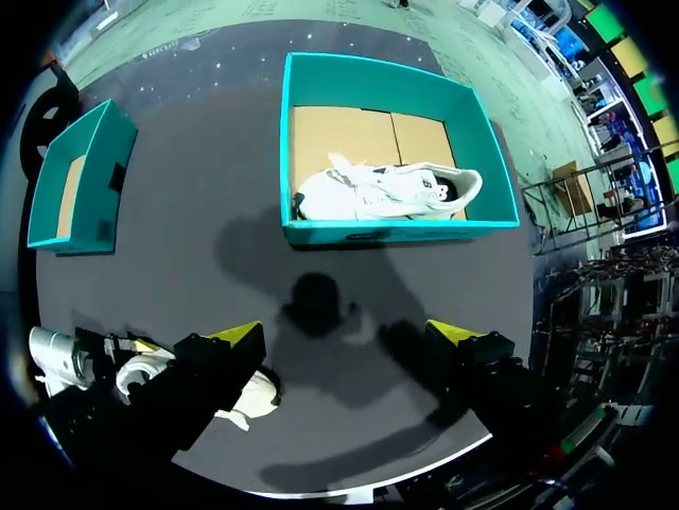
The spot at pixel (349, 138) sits 40.1 cm from the camera.
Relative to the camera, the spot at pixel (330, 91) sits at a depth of 36.0 cm.
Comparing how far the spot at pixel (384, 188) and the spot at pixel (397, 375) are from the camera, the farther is the spot at pixel (397, 375).
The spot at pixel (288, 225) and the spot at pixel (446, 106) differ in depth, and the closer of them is the spot at pixel (288, 225).
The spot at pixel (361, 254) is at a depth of 37.9 cm.
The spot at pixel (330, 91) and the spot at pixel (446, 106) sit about 25.9 cm from each other.
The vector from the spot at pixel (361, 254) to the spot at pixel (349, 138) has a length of 22.2 cm.
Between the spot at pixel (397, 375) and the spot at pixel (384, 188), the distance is 33.1 cm.
